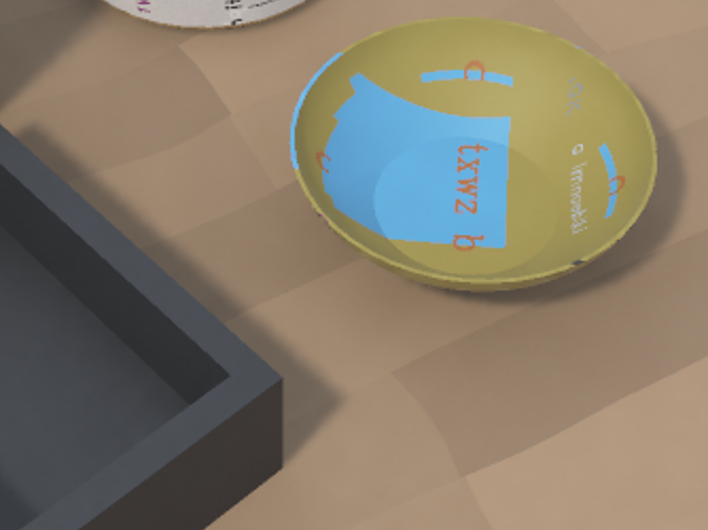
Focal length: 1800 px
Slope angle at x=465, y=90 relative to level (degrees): 43
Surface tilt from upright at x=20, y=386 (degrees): 90
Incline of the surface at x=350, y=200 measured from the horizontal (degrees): 41
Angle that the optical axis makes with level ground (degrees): 50
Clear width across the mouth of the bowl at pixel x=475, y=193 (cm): 9
